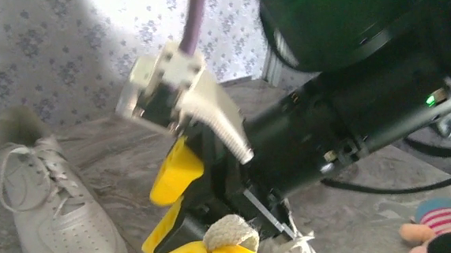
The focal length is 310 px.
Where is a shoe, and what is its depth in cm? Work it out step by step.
Position in the image: (73, 244)
Edge pixels: (15, 223), (82, 180)
Size in pixels = sqrt((82 - 15)^2 + (223 - 180)^2) = 80 px
Actual size: about 9.2 cm
Distance = focal length * actual size / size in pixels = 310 * 9.2 / 80 = 35.6 cm
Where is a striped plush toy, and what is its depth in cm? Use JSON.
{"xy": [430, 228], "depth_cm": 42.5}
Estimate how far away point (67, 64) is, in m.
0.581
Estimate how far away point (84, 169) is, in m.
0.517
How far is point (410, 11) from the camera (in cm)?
13.6
